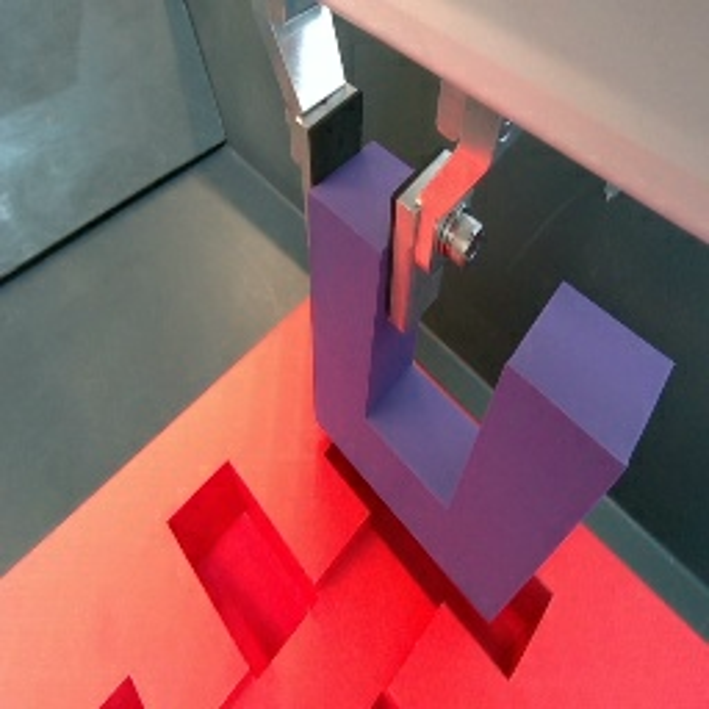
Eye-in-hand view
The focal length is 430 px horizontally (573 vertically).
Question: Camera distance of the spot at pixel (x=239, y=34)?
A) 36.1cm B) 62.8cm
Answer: A) 36.1cm

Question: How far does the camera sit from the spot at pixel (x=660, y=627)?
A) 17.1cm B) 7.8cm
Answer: A) 17.1cm

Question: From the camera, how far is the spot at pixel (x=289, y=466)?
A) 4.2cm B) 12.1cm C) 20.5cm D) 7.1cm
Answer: C) 20.5cm

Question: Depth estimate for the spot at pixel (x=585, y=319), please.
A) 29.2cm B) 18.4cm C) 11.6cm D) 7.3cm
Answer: C) 11.6cm

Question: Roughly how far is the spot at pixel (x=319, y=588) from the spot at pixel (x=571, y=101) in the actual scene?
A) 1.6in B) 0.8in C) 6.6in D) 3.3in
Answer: C) 6.6in

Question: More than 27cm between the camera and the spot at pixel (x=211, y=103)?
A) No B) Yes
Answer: B) Yes

